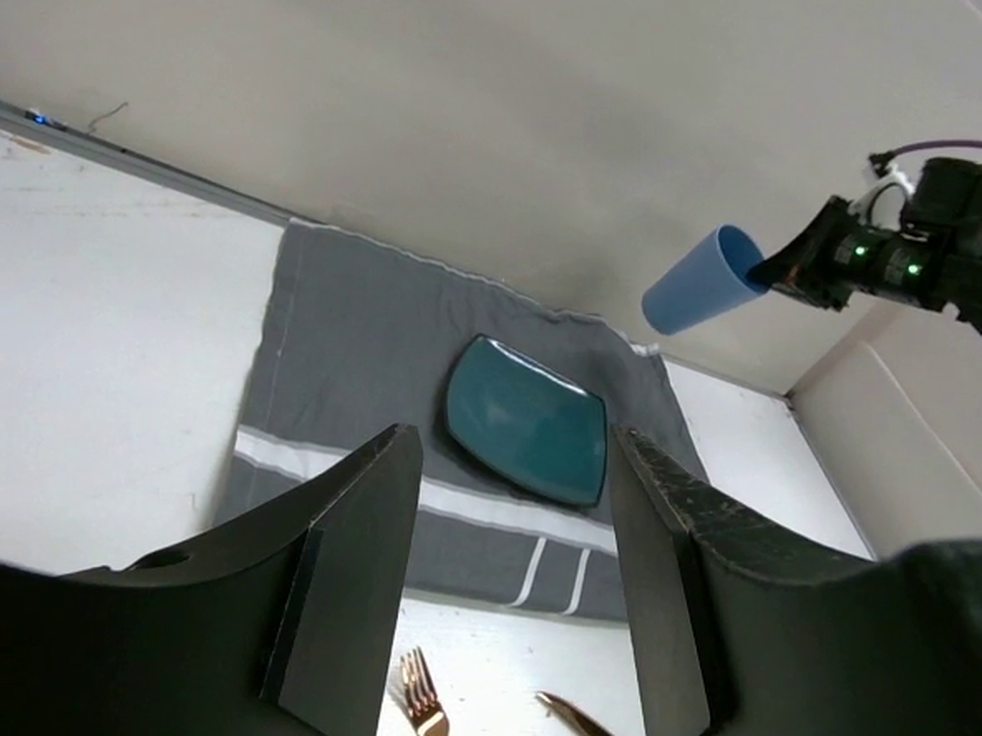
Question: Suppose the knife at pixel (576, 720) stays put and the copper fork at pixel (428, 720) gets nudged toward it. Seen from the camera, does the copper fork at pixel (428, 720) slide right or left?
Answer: Right

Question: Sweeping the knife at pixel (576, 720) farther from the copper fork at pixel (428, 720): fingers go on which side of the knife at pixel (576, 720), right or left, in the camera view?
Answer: Left

